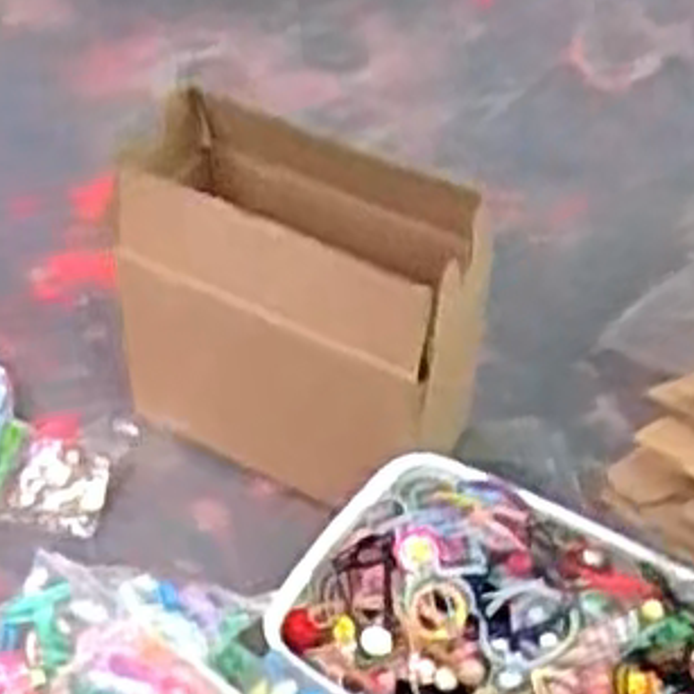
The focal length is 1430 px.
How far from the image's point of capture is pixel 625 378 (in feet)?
3.484

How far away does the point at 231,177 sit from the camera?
3.256ft

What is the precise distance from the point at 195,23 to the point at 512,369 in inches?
20.59

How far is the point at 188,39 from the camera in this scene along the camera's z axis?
139.3cm

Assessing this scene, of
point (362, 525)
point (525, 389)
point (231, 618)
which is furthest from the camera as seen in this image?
point (525, 389)

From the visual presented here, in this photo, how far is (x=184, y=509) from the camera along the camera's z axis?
99.5 cm

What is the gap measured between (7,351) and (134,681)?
1.857 ft

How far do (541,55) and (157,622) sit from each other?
86.6 cm

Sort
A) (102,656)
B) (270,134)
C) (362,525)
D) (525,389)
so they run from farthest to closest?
(525,389) > (270,134) > (362,525) > (102,656)

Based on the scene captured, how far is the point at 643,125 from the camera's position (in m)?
1.365

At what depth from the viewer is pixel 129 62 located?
1387mm

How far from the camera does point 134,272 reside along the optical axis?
0.927 metres

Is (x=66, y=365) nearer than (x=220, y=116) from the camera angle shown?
No

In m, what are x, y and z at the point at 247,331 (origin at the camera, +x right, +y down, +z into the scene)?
(-0.065, -0.010, 0.934)

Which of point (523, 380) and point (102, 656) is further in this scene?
point (523, 380)

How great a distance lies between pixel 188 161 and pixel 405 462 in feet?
0.848

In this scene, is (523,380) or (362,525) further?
(523,380)

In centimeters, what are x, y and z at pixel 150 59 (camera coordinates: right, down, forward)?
(-18.8, -27.1, 139.2)

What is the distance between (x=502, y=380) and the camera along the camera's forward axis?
1.086 metres

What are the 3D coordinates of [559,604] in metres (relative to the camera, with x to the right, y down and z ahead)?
(0.120, 0.145, 0.803)

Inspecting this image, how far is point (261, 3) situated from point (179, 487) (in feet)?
1.786

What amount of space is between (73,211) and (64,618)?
547mm

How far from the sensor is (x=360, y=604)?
2.687 ft
